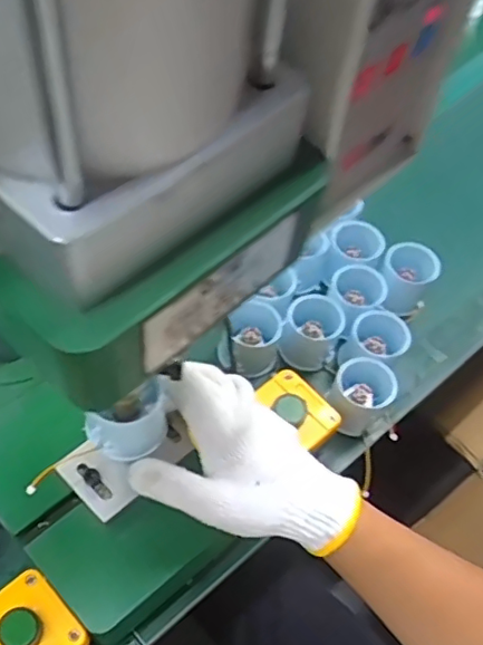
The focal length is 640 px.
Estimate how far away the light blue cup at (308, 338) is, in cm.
60.2
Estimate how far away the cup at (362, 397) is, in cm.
57.1
